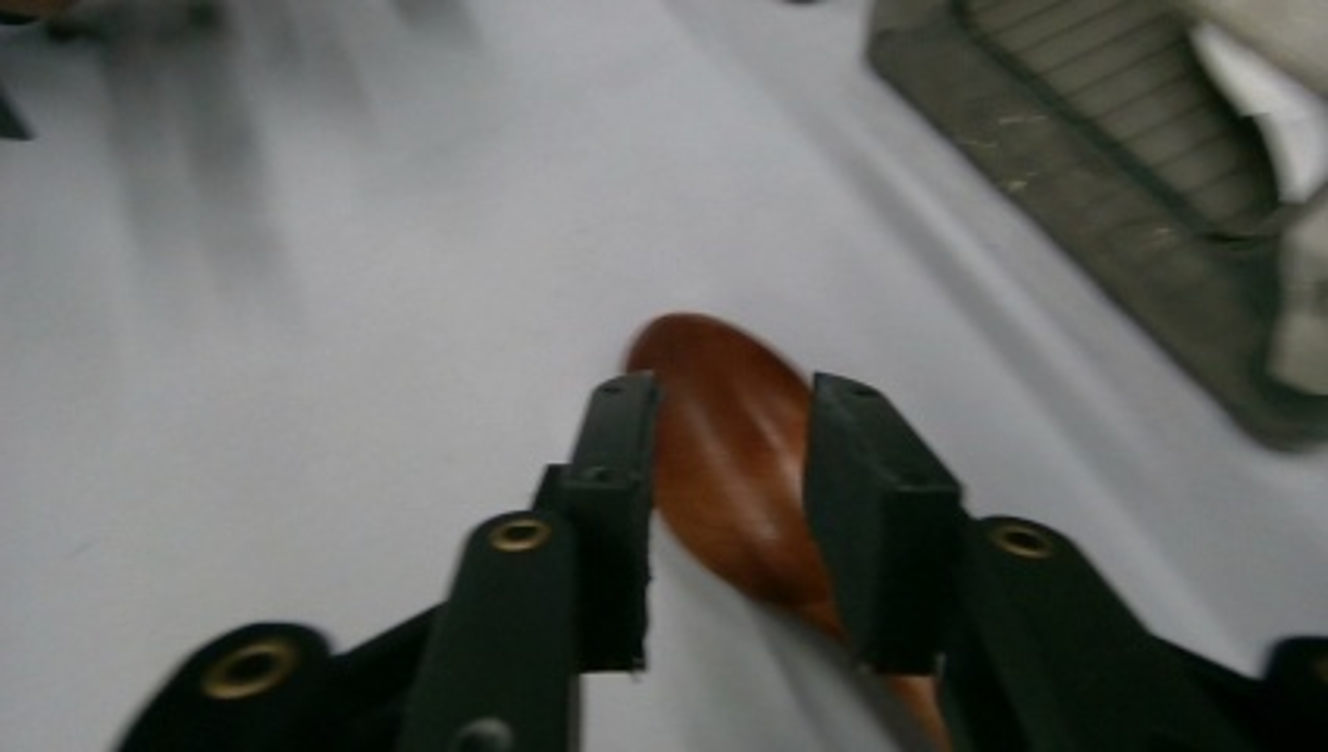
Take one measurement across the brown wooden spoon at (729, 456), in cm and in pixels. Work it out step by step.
Actual size ≈ 5.5 cm
Endpoints: (710, 318), (749, 597)
Apparent size = √((749 - 710)² + (597 - 318)²) = 282 px
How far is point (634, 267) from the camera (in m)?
0.18
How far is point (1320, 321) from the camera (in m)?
0.12
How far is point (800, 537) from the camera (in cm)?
11.0
